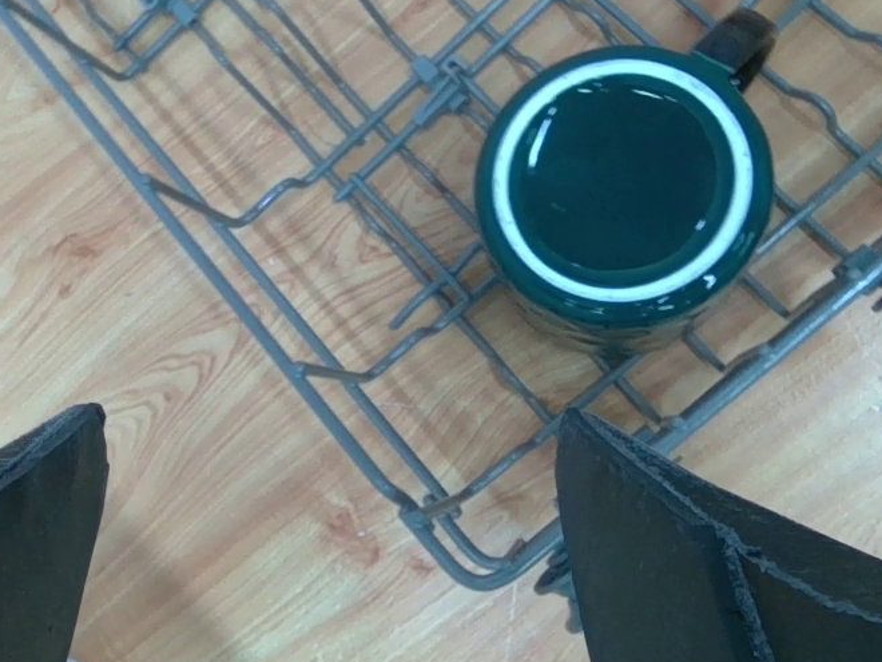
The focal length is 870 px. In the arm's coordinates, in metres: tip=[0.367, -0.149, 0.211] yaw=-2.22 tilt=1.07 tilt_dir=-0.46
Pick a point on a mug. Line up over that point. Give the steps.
Mug: at (627, 162)
Spot straight below the gripper: (492, 457)
Offset right in the image ≈ 0.051 m
Offset up in the image ≈ 0.080 m
Image right, in the arm's axes = (cos(yaw), sin(yaw)) = (cos(-2.22), sin(-2.22)) = (-0.605, -0.797)
Image up, in the arm's axes = (-sin(yaw), cos(yaw)) = (0.797, -0.605)
Move = offset right × image right + offset up × image up = 0.051 × (-0.605, -0.797) + 0.080 × (0.797, -0.605) = (0.033, -0.089) m
Target = tip + move = (0.367, -0.149) + (0.033, -0.089) = (0.400, -0.238) m
Length of the move = √(0.033² + (-0.089)²) = 0.095 m
Lined up already (within 0.02 m)? 0.095 ≥ 0.02, so no
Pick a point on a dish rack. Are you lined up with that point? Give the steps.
Dish rack: at (283, 2)
Spot straight below the gripper: (492, 457)
Offset right in the image ≈ -0.090 m
Offset up in the image ≈ 0.200 m
Image right, in the arm's axes = (cos(yaw), sin(yaw)) = (cos(-2.22), sin(-2.22)) = (-0.605, -0.797)
Image up, in the arm's axes = (-sin(yaw), cos(yaw)) = (0.797, -0.605)
Move = offset right × image right + offset up × image up = -0.090 × (-0.605, -0.797) + 0.200 × (0.797, -0.605) = (0.214, -0.049) m
Target = tip + move = (0.367, -0.149) + (0.214, -0.049) = (0.581, -0.198) m
Length of the move = √(0.214² + (-0.049)²) = 0.220 m
Lined up (within 0.02 m)? 0.220 ≥ 0.02, so no
